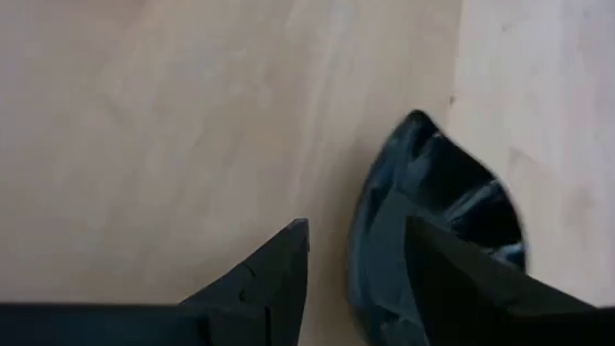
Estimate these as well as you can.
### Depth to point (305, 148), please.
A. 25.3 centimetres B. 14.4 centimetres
B. 14.4 centimetres

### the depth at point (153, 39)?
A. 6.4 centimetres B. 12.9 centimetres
B. 12.9 centimetres

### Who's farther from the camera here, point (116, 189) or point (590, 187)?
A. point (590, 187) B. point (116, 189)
A. point (590, 187)

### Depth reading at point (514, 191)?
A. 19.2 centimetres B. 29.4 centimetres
A. 19.2 centimetres

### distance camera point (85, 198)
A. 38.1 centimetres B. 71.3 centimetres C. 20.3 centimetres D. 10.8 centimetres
D. 10.8 centimetres

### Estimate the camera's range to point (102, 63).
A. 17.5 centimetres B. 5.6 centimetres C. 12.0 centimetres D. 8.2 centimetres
C. 12.0 centimetres

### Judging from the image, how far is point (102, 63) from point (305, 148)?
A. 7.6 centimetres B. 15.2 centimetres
A. 7.6 centimetres

